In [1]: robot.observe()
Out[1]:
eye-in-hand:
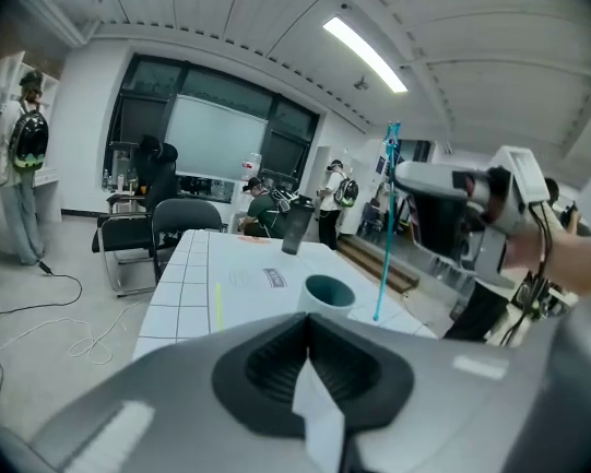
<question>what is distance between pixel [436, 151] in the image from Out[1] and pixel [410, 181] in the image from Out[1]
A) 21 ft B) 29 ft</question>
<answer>A</answer>
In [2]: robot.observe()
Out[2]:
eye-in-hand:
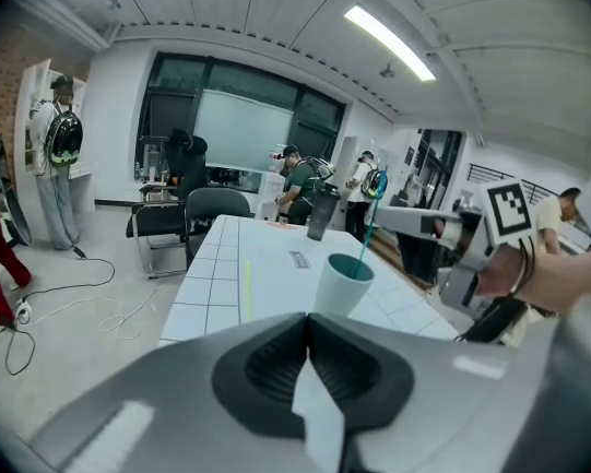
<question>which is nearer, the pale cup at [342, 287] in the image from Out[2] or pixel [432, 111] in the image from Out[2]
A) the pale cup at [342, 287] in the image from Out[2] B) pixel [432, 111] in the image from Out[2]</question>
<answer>A</answer>
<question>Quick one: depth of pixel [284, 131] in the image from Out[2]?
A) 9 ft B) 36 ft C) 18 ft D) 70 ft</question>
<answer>A</answer>
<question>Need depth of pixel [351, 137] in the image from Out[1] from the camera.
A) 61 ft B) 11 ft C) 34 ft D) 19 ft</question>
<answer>B</answer>
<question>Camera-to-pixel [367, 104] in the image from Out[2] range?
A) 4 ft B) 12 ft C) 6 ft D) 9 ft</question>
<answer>D</answer>
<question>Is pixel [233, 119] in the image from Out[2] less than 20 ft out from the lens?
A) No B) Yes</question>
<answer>B</answer>
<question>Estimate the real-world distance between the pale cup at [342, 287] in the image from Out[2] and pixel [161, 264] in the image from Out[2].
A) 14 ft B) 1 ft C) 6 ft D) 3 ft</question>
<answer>C</answer>
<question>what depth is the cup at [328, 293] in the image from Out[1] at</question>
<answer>1 ft</answer>
